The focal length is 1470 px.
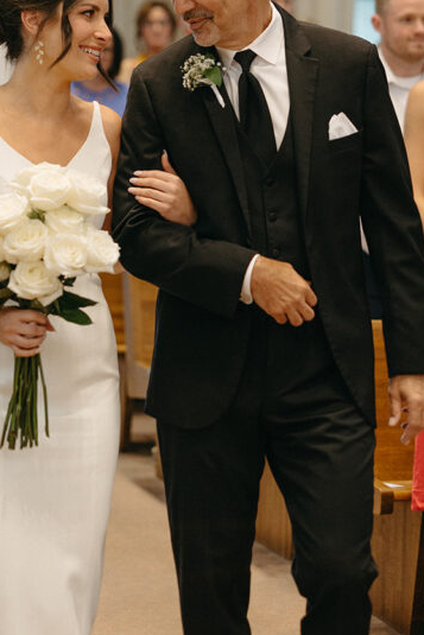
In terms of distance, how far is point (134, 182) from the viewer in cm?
308

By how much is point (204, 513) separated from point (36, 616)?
1.42 feet

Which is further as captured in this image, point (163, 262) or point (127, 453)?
point (127, 453)

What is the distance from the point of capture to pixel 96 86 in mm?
7618

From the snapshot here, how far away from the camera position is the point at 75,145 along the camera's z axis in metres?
3.44

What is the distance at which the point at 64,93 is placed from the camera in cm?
344

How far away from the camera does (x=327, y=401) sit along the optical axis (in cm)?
307

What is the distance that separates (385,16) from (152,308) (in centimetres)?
172

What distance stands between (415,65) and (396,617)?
2.20 meters

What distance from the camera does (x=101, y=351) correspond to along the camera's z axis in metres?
3.35

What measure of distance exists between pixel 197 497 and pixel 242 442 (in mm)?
154

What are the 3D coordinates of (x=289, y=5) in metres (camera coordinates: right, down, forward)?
(0.50, -2.01, 9.43)

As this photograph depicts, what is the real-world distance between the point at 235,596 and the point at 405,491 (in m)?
1.72

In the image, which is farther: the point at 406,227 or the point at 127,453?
the point at 127,453

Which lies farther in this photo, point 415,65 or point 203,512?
point 415,65

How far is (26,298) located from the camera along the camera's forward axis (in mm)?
3039

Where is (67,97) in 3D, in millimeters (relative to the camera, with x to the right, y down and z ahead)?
(-344, -521, 3464)

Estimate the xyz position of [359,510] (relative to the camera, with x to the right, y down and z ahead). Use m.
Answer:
(0.30, 0.39, 3.04)

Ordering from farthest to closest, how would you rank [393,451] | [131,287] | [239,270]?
[131,287], [393,451], [239,270]

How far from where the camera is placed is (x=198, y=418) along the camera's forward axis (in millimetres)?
3075

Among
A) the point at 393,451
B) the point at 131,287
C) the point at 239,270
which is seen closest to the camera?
the point at 239,270

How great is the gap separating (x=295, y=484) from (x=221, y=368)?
0.94 ft

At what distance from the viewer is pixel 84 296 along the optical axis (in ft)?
10.7
